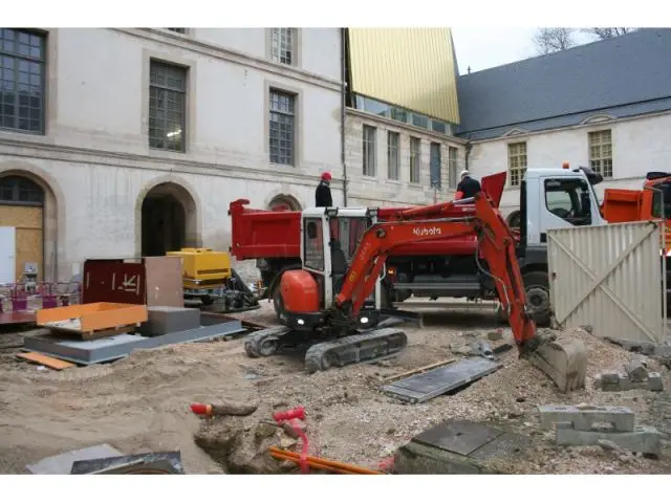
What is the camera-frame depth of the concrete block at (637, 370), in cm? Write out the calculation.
Edges: (625, 371), (648, 371)
Real size across the line of sight ≈ 23.9 cm
Size in the image = 648 - 625 = 23 px
Focal length ≈ 520 px
Depth = focal length × real size / size in the image = 520 × 23.9 / 23 = 540.3 cm
